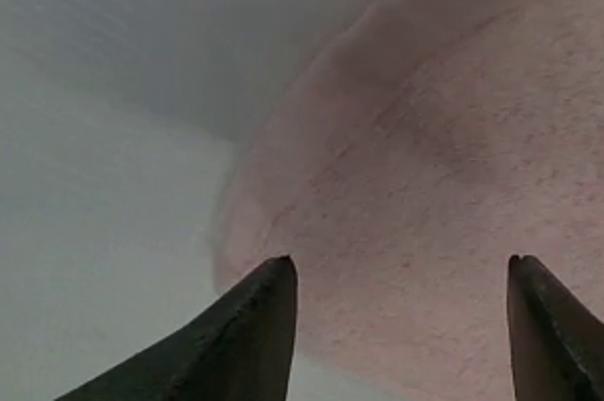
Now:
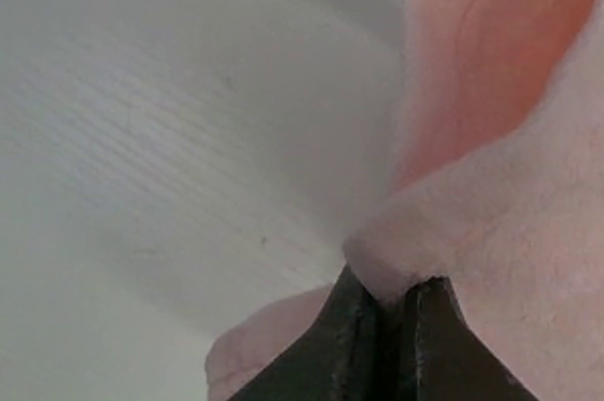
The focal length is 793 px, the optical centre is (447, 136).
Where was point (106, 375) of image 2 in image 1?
[26, 108]
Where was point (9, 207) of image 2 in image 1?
out of view
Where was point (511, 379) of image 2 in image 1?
on the gripper
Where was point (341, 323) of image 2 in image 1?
on the gripper
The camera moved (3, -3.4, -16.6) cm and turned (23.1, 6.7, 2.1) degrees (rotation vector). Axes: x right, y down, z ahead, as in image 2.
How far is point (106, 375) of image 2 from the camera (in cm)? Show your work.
In image 1: (26, 108)
Lens distortion: small
With the camera's turn undone = (26, 108) rotated by (-23.1, -6.7, -2.1) degrees = (-137, 474)
Disparity in x = -137 - 106 = -243 px
Pixels from centre = -137 - 447 = -584 px
Depth = (focal length · move right - pixels from centre · move ahead) / disparity = (793 · 3 - (-584) · (-16.6)) / (-243) = (2379 - 9694.4) / (-243) = -7315.4 / (-243) = 30.1 cm
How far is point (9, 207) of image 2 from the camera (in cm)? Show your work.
In image 1: out of view, so can't triangulate
Depth by eye ≈ 28.6 cm
